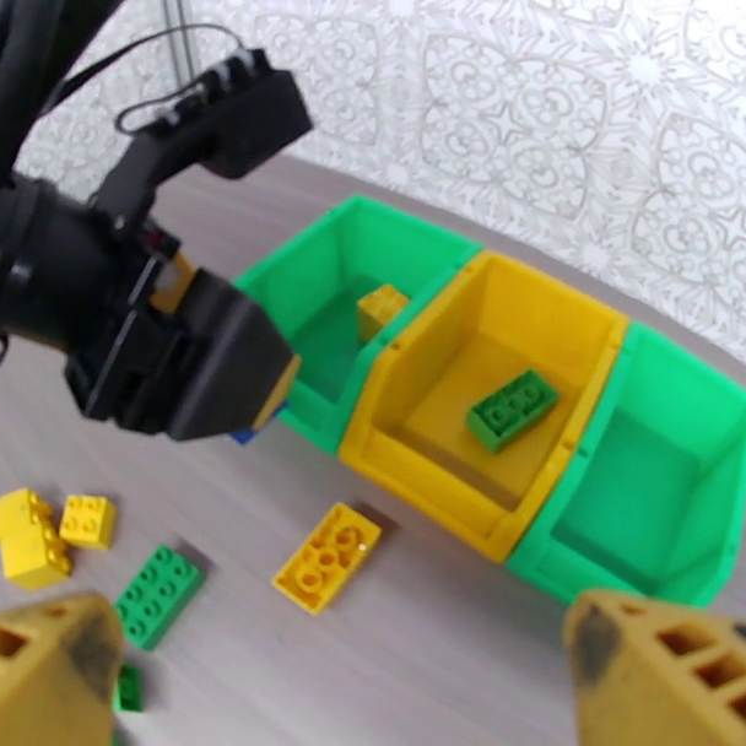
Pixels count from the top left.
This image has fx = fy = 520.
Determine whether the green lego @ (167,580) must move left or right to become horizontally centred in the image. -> right
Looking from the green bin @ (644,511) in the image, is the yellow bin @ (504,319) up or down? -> up
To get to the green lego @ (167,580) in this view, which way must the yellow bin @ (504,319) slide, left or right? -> left
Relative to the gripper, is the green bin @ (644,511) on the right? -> yes
